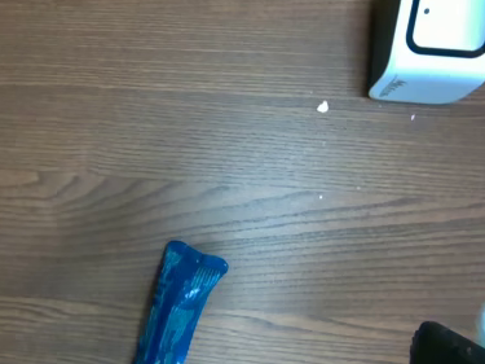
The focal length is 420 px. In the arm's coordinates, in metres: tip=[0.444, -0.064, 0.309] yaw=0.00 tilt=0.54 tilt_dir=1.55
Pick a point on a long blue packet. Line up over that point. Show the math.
Long blue packet: pixel (194, 271)
Where the gripper would land: (177, 262)
Gap right in the image ~ 0.016 m
Gap up in the image ~ -0.007 m
Image right, in the arm's axes = (cos(yaw), sin(yaw)) = (cos(0.00), sin(0.00)) = (1.000, 0.000)
Image up, in the arm's axes = (-sin(yaw), cos(yaw)) = (0.000, 1.000)
Move = gap right * image right + gap up * image up = 0.016 * (1.000, 0.000) + (-0.007) * (0.000, 1.000) = (0.016, -0.007) m
Goal = tip + move = (0.444, -0.064) + (0.016, -0.007) = (0.460, -0.071) m
Length of the move = sqrt(0.016**2 + (-0.007)**2) = 0.017 m
Already lined up (within 0.02 m)? 0.017 < 0.02, so yes
